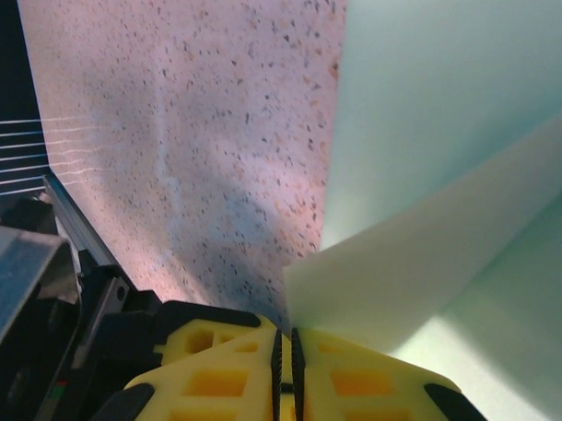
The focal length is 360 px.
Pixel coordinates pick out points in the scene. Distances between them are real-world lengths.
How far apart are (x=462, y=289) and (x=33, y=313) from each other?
10.8 centimetres

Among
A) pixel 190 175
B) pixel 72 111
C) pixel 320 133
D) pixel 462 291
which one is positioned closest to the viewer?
pixel 462 291

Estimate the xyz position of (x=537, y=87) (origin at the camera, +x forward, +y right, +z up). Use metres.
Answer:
(0.071, 0.051, 0.024)

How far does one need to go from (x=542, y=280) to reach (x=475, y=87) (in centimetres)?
4.4

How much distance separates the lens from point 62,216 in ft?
1.751

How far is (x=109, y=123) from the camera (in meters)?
0.274

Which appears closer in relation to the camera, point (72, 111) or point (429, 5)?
point (429, 5)

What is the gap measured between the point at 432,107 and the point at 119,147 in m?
0.241

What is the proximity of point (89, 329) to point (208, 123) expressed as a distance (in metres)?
0.099

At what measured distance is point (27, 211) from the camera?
0.091 meters

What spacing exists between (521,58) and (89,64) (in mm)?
296

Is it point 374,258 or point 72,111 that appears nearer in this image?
point 374,258

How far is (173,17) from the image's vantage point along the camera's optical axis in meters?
0.168

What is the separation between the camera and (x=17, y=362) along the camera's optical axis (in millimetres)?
87

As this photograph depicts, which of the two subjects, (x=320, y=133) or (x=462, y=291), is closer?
(x=462, y=291)

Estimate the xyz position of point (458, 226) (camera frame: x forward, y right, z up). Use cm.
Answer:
(8.3, 4.1, -0.4)

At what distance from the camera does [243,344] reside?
0.080 meters

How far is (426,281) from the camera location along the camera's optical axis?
92 millimetres

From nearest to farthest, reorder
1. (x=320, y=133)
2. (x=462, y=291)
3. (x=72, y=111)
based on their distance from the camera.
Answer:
1. (x=462, y=291)
2. (x=320, y=133)
3. (x=72, y=111)

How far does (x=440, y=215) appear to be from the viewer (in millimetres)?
84

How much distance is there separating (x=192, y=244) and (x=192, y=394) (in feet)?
0.487

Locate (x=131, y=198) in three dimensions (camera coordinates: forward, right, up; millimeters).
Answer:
(273, -113, 9)

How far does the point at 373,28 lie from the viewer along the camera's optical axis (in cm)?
9.4
